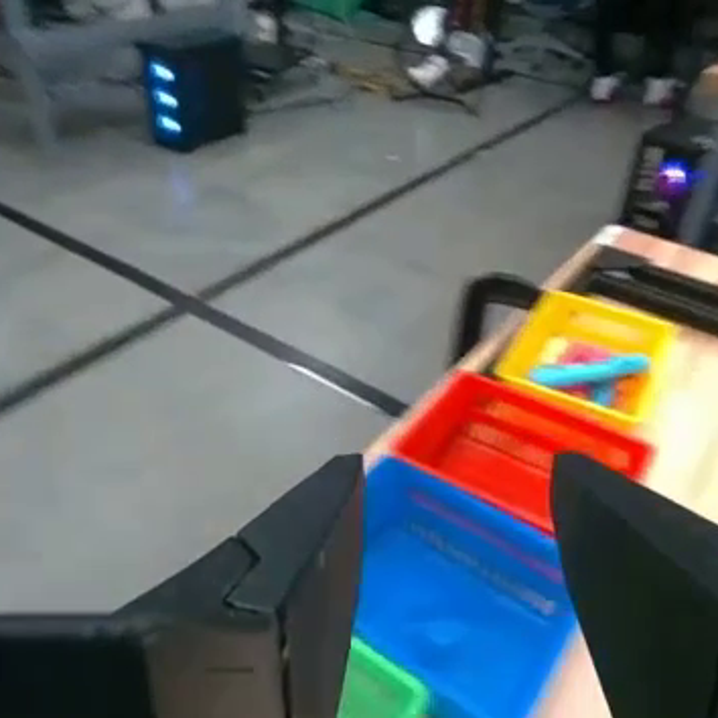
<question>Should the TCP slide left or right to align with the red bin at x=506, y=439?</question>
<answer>Right</answer>
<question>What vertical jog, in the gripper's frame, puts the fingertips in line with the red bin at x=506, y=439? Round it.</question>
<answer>Down 7 inches</answer>
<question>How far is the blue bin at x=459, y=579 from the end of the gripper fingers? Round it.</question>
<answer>Approx. 13 inches</answer>
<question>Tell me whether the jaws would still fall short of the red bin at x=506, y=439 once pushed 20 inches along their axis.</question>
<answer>Nope</answer>
